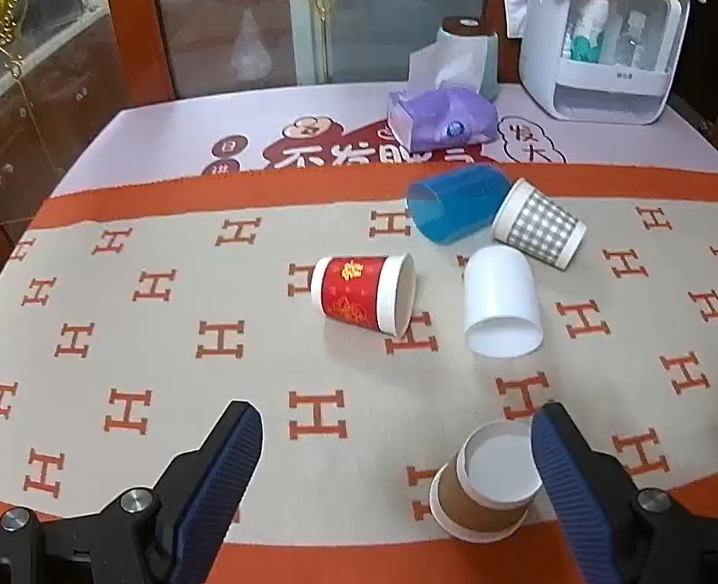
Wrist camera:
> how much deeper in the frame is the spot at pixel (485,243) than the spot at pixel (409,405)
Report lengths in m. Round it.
0.12 meters
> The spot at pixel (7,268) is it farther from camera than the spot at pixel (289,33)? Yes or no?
no
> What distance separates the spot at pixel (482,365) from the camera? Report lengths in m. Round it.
0.39 meters
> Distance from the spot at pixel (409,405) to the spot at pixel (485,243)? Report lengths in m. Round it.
0.22 meters
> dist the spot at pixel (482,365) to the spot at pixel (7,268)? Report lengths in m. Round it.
0.63 meters
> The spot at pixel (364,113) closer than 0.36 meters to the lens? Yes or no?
no
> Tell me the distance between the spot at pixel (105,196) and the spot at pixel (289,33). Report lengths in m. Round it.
0.45 meters
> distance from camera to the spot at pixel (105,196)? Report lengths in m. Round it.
0.60 meters
